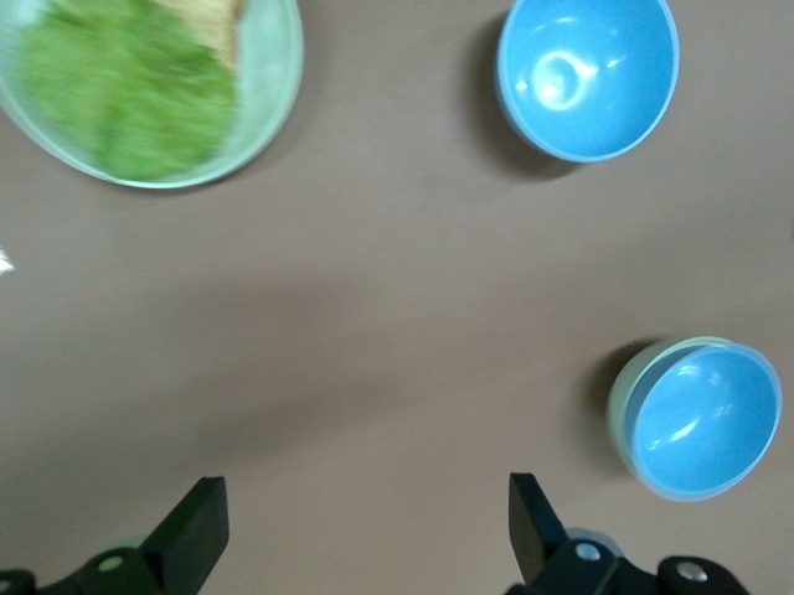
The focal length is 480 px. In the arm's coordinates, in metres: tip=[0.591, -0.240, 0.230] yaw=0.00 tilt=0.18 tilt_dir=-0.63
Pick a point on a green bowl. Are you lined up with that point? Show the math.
Green bowl: pixel (271, 30)
Going straight down, the gripper lands at: (345, 324)
Error right in the picture ≈ -0.044 m
Error up in the picture ≈ 0.218 m
Picture right, in the arm's axes = (cos(yaw), sin(yaw)) = (cos(0.00), sin(0.00)) = (1.000, 0.000)
Picture up, in the arm's axes = (-sin(yaw), cos(yaw)) = (0.000, 1.000)
Move = error right × picture right + error up × picture up = -0.044 × (1.000, 0.000) + 0.218 × (0.000, 1.000) = (-0.044, 0.218) m
Goal = tip + move = (0.591, -0.240) + (-0.044, 0.218) = (0.547, -0.022) m
Distance to move = √((-0.044)² + 0.218²) = 0.222 m
Lined up (within 0.02 m)? 0.222 ≥ 0.02, so no
